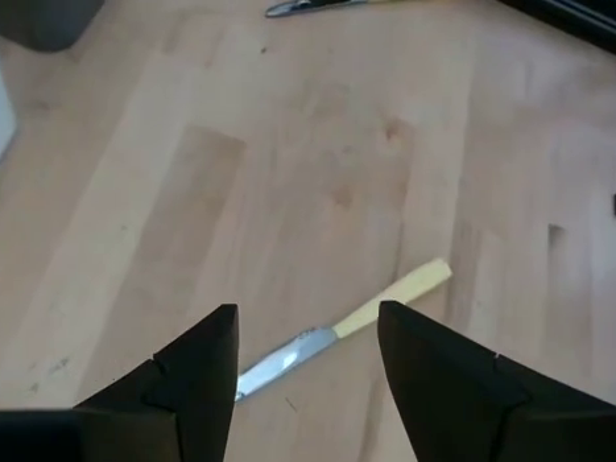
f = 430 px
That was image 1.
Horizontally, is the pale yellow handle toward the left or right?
right
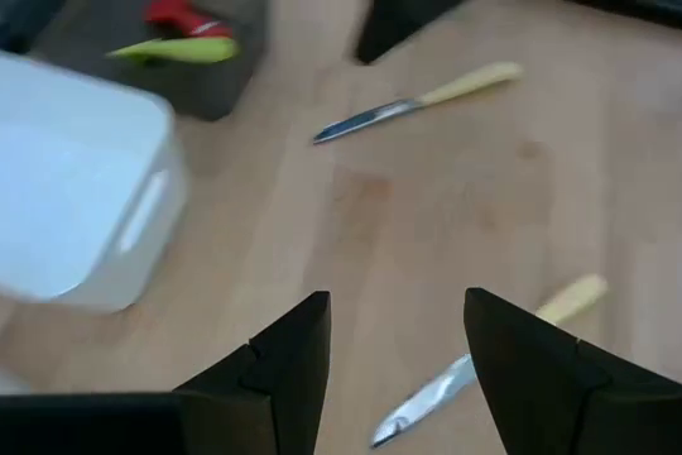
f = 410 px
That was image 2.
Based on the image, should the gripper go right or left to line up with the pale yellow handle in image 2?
right
